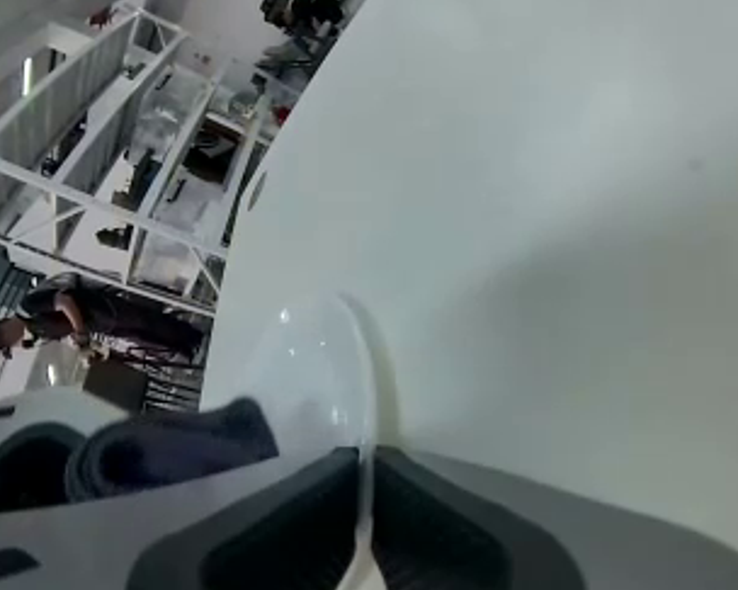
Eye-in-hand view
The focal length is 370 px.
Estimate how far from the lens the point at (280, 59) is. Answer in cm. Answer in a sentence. Looking through the camera, the point at (280, 59) is about 295.9 cm away.
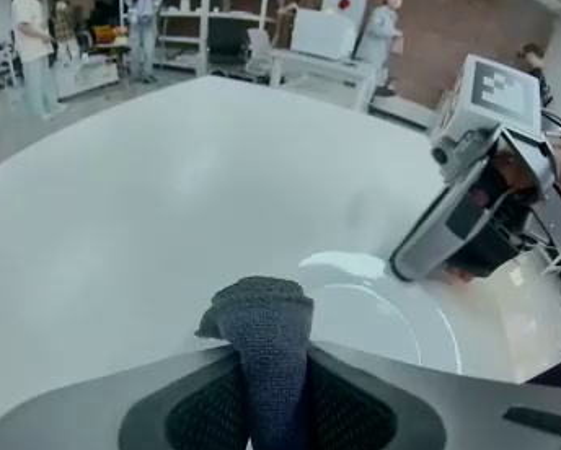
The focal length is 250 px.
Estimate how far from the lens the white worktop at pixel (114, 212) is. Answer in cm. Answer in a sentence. Looking through the camera, the white worktop at pixel (114, 212) is about 21.2 cm away.
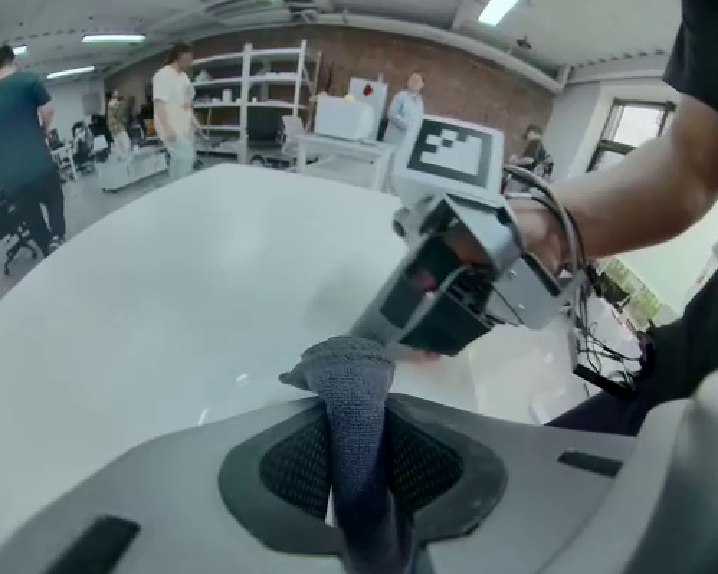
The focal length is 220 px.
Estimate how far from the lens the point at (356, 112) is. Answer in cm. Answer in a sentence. Looking through the camera, the point at (356, 112) is about 133.1 cm away.
